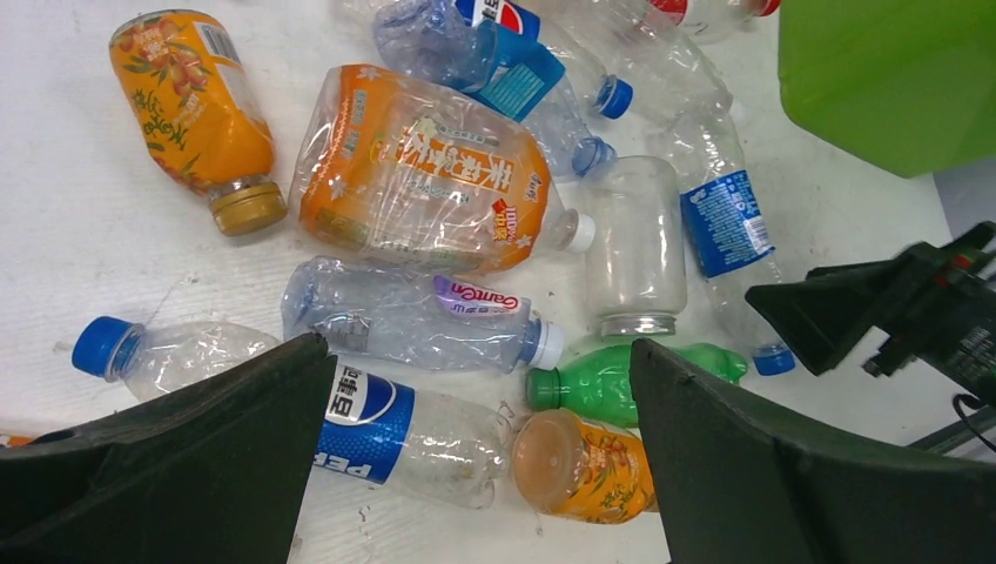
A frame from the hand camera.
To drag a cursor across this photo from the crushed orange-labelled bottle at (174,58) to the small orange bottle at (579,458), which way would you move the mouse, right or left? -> right
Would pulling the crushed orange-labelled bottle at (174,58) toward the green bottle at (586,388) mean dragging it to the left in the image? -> no
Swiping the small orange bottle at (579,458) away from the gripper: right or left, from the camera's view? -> right
